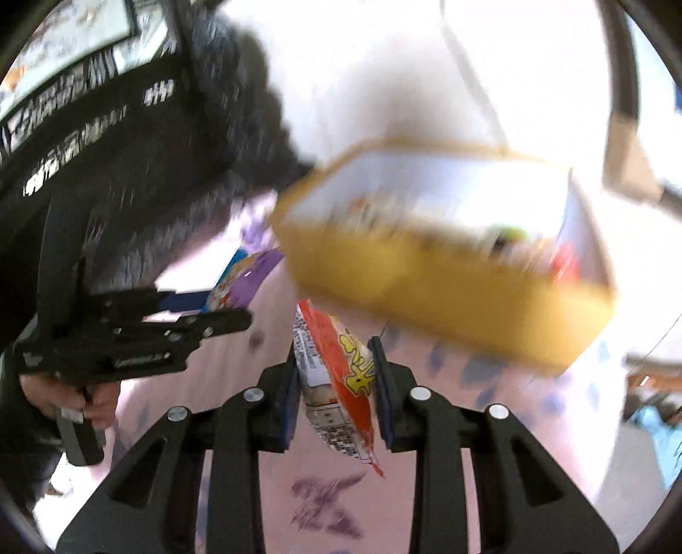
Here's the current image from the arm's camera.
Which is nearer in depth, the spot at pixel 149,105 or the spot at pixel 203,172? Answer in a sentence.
The spot at pixel 149,105 sits closer.

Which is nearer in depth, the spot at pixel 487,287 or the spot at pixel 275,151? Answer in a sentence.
The spot at pixel 487,287 sits closer.

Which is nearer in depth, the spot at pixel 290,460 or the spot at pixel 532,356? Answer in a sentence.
The spot at pixel 532,356 sits closer.

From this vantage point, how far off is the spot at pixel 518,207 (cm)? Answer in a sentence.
Its depth is about 28.5cm.

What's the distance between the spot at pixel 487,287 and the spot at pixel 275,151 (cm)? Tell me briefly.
approx 41.4cm

